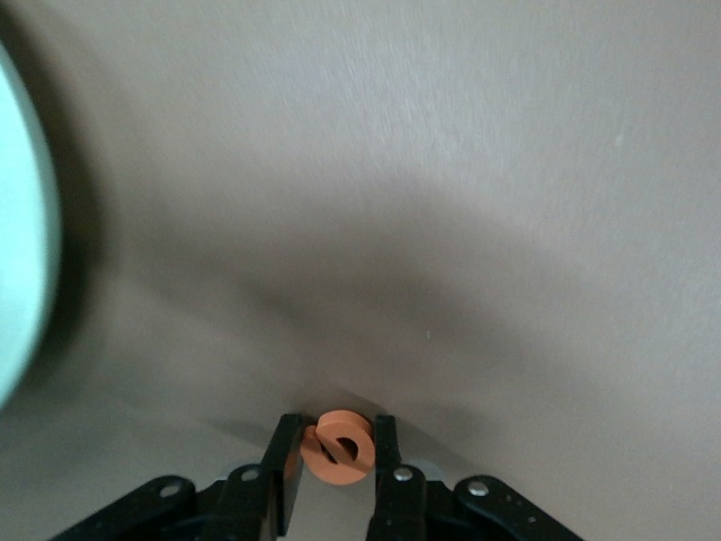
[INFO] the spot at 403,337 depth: 151 mm.
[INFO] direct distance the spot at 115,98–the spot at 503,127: 122 mm.
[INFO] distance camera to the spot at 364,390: 156 mm.
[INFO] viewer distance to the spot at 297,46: 132 mm.
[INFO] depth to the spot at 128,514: 100 mm.
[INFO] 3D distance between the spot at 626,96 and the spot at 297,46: 101 mm.
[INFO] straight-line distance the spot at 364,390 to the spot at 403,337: 24 mm.
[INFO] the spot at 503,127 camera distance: 135 mm.
